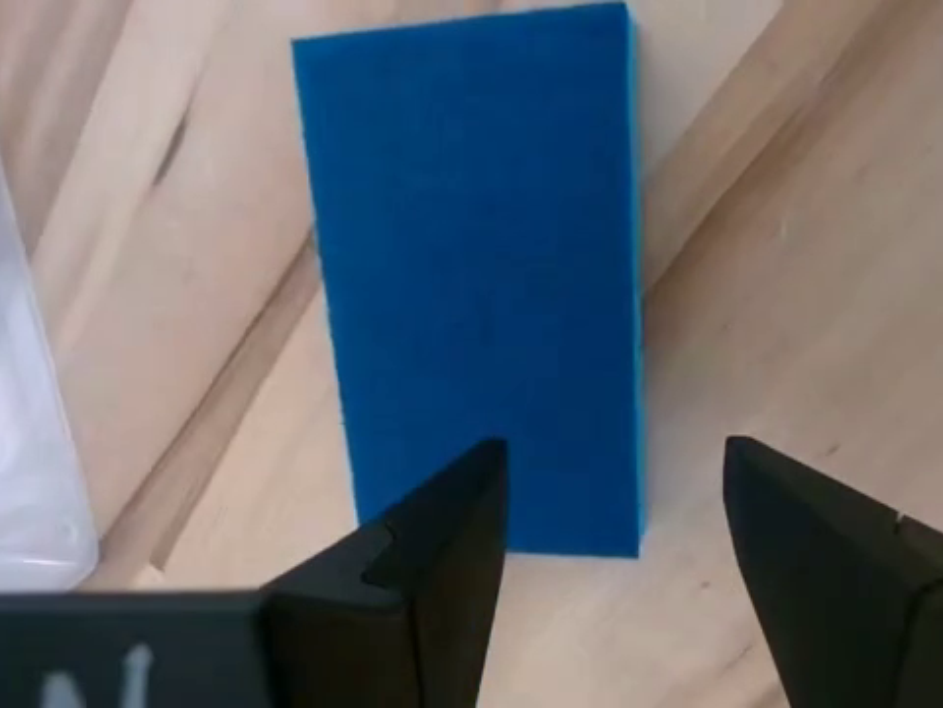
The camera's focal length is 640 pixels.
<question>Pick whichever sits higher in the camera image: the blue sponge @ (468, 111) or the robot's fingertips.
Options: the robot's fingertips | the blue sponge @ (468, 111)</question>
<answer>the blue sponge @ (468, 111)</answer>
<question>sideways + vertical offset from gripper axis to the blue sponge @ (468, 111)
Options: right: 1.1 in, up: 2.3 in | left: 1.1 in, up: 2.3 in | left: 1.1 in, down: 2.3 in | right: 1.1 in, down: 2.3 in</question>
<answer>left: 1.1 in, up: 2.3 in</answer>
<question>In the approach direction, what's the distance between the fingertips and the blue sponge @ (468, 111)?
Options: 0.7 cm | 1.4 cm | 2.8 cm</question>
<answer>2.8 cm</answer>
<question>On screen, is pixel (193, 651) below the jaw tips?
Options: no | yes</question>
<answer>yes</answer>
